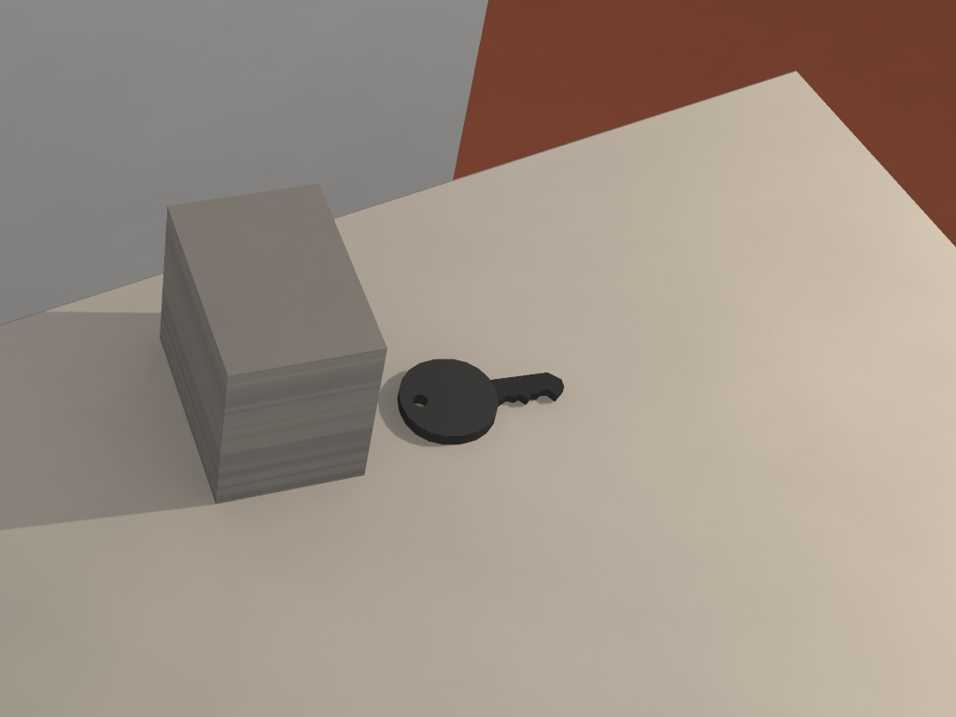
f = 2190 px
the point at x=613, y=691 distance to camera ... 52.3 centimetres
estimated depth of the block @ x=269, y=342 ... 51.2 centimetres
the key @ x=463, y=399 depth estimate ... 57.0 centimetres
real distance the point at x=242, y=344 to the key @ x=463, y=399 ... 8.0 centimetres
